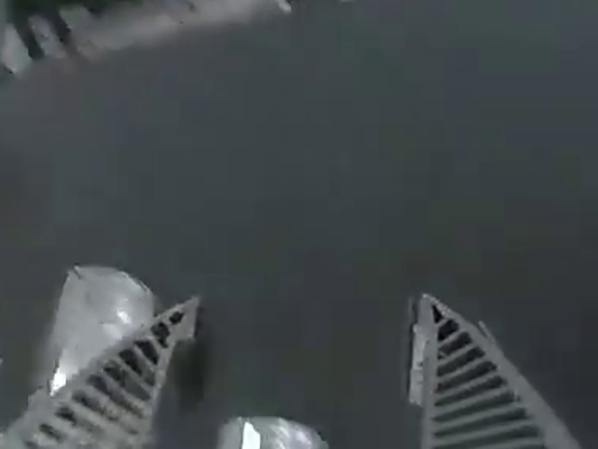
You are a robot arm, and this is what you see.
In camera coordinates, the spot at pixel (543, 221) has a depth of 35 centimeters.
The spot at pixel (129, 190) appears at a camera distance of 39 centimeters.
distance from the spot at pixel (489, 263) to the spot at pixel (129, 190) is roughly 20 centimeters
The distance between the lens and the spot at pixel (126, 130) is 42 centimeters.
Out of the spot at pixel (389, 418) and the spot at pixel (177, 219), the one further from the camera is the spot at pixel (177, 219).
